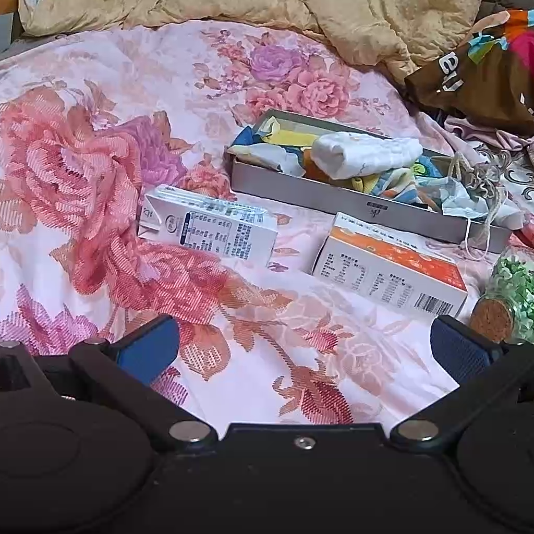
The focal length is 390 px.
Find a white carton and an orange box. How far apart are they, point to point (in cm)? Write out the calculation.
White carton: pixel (209, 226), depth ≈ 30.1 cm
Orange box: pixel (392, 270), depth ≈ 30.4 cm
Difference in the image plane ≈ 14.8 cm
Depth difference = 30.4 - 30.1 = 0.3 cm
Total distance = √(difference in the image plane² + depth difference²) = √(14.8² + 0.3²) = 14.8 cm
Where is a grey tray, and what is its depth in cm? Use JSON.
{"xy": [353, 199], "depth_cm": 43.3}
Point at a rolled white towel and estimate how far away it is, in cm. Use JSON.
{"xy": [366, 155], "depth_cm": 40.6}
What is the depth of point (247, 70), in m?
0.732
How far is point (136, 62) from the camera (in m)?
0.589
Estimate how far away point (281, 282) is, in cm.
28.1
